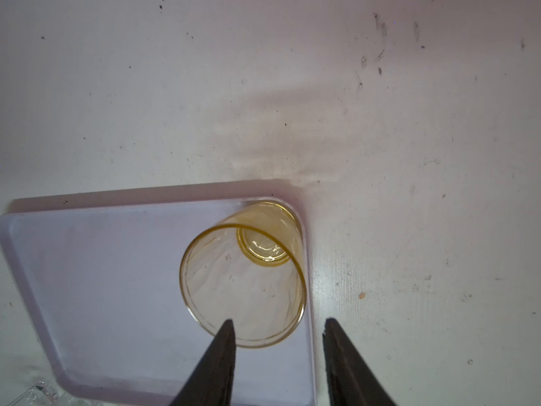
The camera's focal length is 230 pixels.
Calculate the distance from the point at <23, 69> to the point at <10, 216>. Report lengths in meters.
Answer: 0.162m
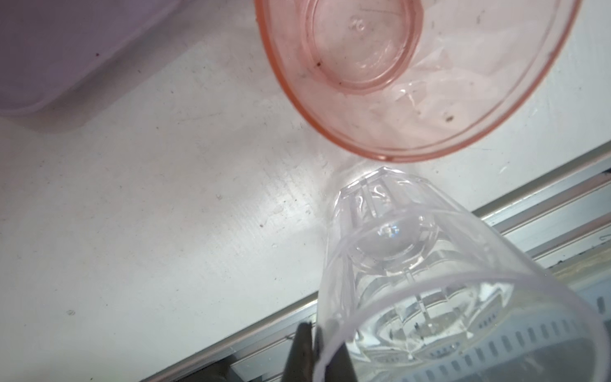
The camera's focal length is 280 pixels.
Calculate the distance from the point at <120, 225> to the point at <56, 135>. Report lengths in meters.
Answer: 0.055m
